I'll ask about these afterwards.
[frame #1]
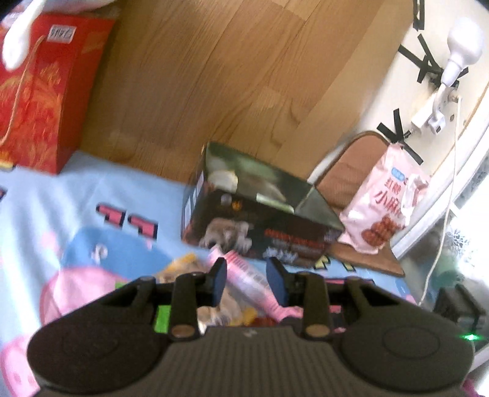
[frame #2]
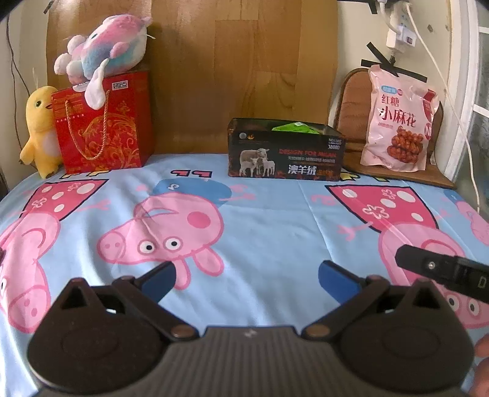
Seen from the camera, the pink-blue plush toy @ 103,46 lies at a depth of 24.5 cm.
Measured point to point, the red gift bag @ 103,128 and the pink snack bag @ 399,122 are 60.1 cm apart.
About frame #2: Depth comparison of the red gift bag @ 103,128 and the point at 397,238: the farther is the red gift bag @ 103,128.
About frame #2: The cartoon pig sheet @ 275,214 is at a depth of 29.2 cm.
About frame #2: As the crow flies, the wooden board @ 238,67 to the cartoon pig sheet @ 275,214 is 32.6 cm.
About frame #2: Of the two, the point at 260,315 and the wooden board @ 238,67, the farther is the wooden board @ 238,67.
